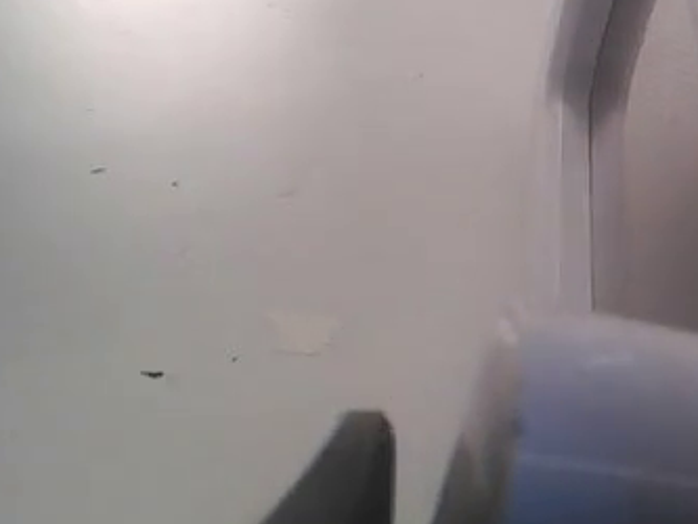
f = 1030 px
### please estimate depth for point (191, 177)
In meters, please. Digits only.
0.459

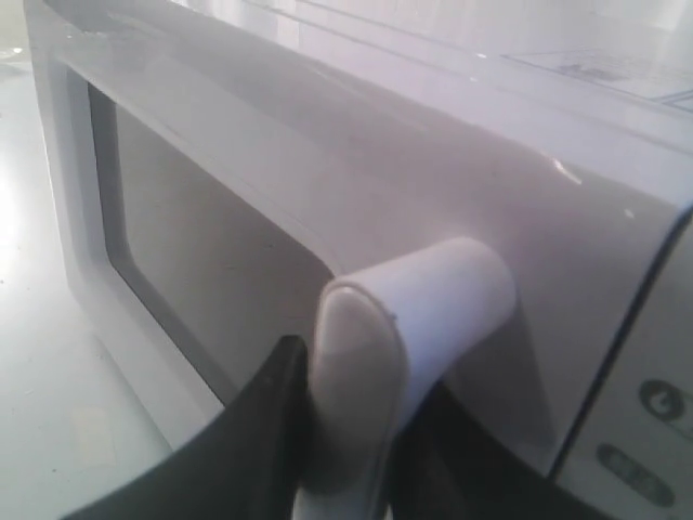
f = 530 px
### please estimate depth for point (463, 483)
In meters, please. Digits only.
0.065

